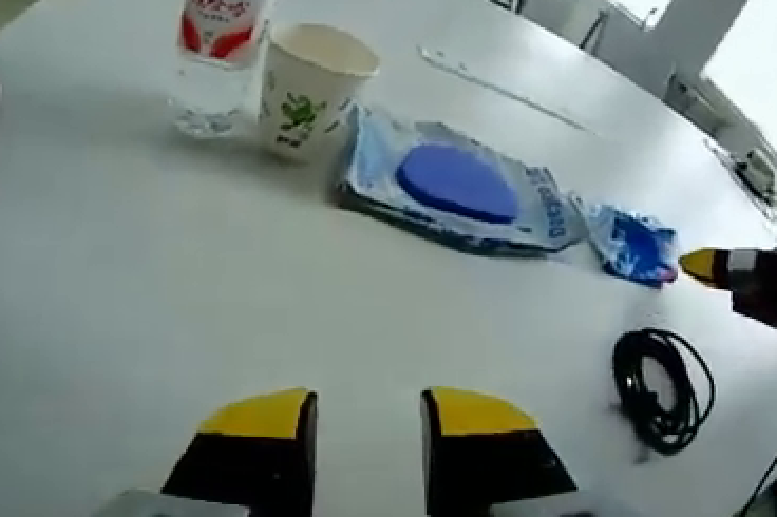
Q: Sliding the blue disc straight sideways in the image until it meets the paper cup, which direction would it travel: left or right?
A: left
Q: If the blue disc were exchanged with the paper cup, would the blue disc have to travel leftward in the camera's view?
A: yes
Q: Suppose you tipped the photo onto its side so its top edge faced right. Which of the blue disc or the paper cup would sit nearer the right edge?
A: the paper cup
